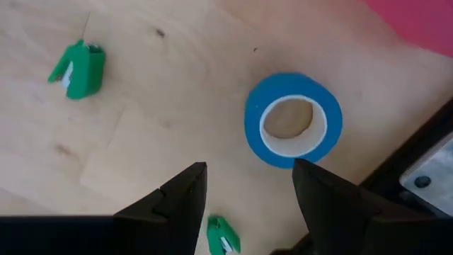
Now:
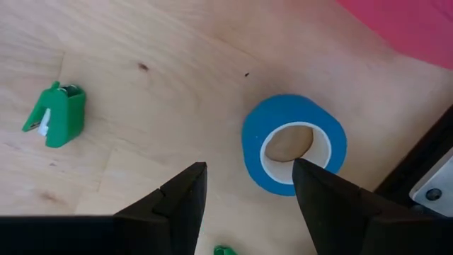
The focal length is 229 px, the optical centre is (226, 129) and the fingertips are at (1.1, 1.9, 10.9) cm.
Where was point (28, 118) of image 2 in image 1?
[53, 70]
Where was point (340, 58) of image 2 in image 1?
[345, 42]
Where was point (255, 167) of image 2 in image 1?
[254, 136]
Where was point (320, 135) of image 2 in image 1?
[318, 112]
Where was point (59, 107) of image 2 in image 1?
[81, 62]
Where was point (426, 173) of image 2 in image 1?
[417, 160]
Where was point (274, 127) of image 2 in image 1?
[276, 99]
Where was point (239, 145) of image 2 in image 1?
[241, 117]
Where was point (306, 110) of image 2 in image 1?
[307, 85]
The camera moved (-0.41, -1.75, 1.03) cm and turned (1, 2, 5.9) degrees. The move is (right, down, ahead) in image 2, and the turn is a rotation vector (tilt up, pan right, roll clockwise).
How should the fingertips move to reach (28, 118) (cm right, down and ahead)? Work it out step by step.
In image 1: (53, 70)
Lens distortion: small
Without the rotation = (53, 70) rotated by (-1, -2, -5.9) degrees = (36, 92)
Shift in y = 92 − 118 = -26 px
Pixels from centre = 92 − 129 = -37 px
Depth = (focal length × move down − pixels from centre × move ahead) ÷ shift = (229 × (-1.75) − (-37) × 1.03) ÷ (-26) = (-400.75 − (-38.11)) ÷ (-26) = -362.64 ÷ (-26) = 13.9 cm
Right of the camera ≈ -12.2 cm
Down from the camera ≈ -0.6 cm
Offset = (right, down, depth) − fingertips = (-12.2, -0.6, 13.9) − (1.1, 1.9, 10.9) = (-13.3, -2.5, 3.0) cm
Between the fingers? no
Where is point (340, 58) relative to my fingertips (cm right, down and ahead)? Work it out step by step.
In image 1: (345, 42)
Lens distortion: small
Without the rotation = (345, 42) rotated by (-1, -2, -5.9) degrees = (325, 37)
Shift in y = 37 − 58 = -21 px
Pixels from centre = 37 − 129 = -92 px
Depth = (focal length × move down − pixels from centre × move ahead) ÷ shift = (229 × (-1.75) − (-92) × 1.03) ÷ (-21) = (-400.75 − (-94.76)) ÷ (-21) = -305.99 ÷ (-21) = 14.6 cm
Right of the camera = (x − centre x) × depth ÷ focal length = (340 − 226) × 14.6 ÷ 229 = 7.3 cm
Down from the camera = (y − centre y) × depth ÷ focal length = (58 − 129) × 14.6 ÷ 229 = -4.5 cm
Offset = (right, down, depth) − fingertips = (7.3, -4.5, 14.6) − (1.1, 1.9, 10.9) = (6.2, -6.4, 3.7) cm
Between the fingers? no
